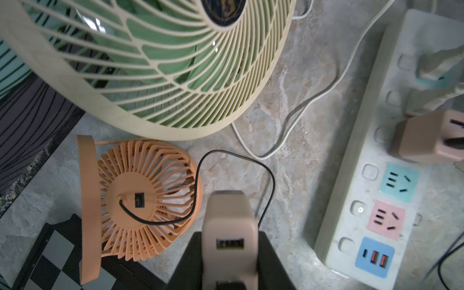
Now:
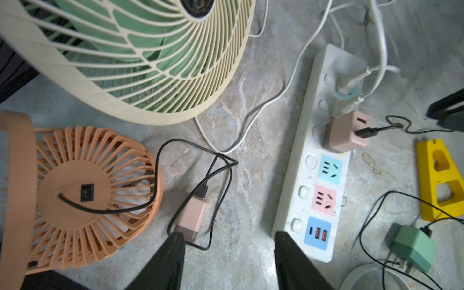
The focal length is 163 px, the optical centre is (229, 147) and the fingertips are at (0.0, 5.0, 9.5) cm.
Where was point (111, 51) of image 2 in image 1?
[145, 84]
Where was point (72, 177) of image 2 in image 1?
[128, 186]
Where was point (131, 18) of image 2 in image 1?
[159, 48]
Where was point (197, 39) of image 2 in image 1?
[228, 49]
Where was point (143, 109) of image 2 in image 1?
[179, 128]
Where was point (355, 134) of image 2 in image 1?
[445, 143]
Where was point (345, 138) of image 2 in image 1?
[427, 148]
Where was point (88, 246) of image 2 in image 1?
[148, 241]
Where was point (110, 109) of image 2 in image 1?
[150, 133]
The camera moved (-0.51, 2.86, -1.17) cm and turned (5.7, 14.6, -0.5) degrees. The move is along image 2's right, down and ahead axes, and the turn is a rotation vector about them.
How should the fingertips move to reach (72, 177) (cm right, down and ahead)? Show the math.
Same point in image 1: (128, 186)
Lens distortion: small
With the camera's turn undone = (128, 186) rotated by (-5.7, -14.6, 0.5) degrees = (52, 214)
Shift in y = 214 − 177 = 37 px
Pixels from centre = 214 − 147 = 67 px
Depth = (focal length × move down − pixels from centre × move ahead) ÷ shift = (163 × 2.86 − 67 × (-1.17)) ÷ 37 = (466.18 − (-78.39)) ÷ 37 = 544.57 ÷ 37 = 14.7 cm
Right of the camera = (x − centre x) × depth ÷ focal length = (72 − 229) × 14.7 ÷ 163 = -14.2 cm
Down from the camera = (y − centre y) × depth ÷ focal length = (177 − 147) × 14.7 ÷ 163 = 2.7 cm
From the fingertips = (right, down, depth) − fingertips = (-14.2, 2.7, 14.7) − (0.0, 5.0, 9.5) = (-14.2, -2.3, 5.2) cm
Is that point where the fingertips would close? no
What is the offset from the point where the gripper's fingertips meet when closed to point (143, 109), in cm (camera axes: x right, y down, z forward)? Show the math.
Same point in image 1: (179, 128)
Lens distortion: small
With the camera's turn undone = (179, 128) rotated by (-5.7, -14.6, 0.5) degrees = (129, 142)
Shift in y = 142 − 109 = 33 px
Pixels from centre = 142 − 147 = -5 px
Depth = (focal length × move down − pixels from centre × move ahead) ÷ shift = (163 × 2.86 − (-5) × (-1.17)) ÷ 33 = (466.18 − 5.85) ÷ 33 = 460.33 ÷ 33 = 13.9 cm
Right of the camera ≈ -7.3 cm
Down from the camera ≈ -3.0 cm
From the fingertips = (right, down, depth) − fingertips = (-7.3, -3.0, 13.9) − (0.0, 5.0, 9.5) = (-7.3, -8.0, 4.4) cm
Is that point where the fingertips would close? no
